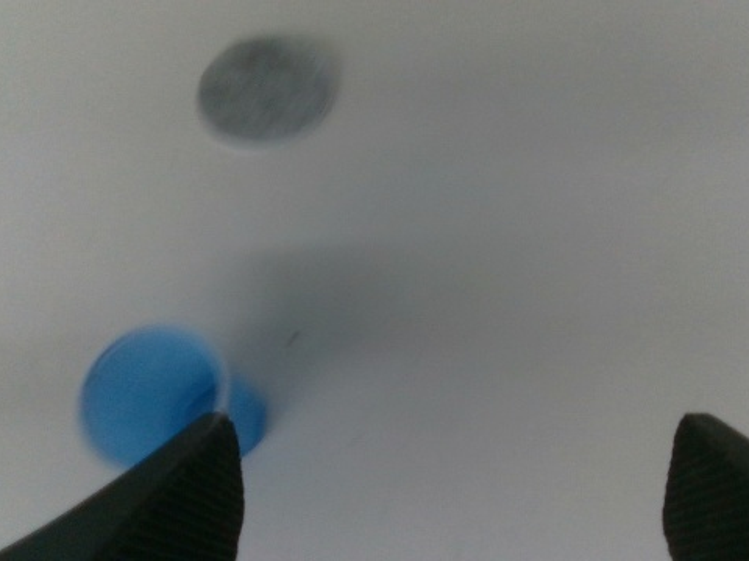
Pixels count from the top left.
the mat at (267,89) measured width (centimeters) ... 9.6
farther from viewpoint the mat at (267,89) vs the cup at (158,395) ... mat
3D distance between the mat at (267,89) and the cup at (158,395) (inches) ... 8.4
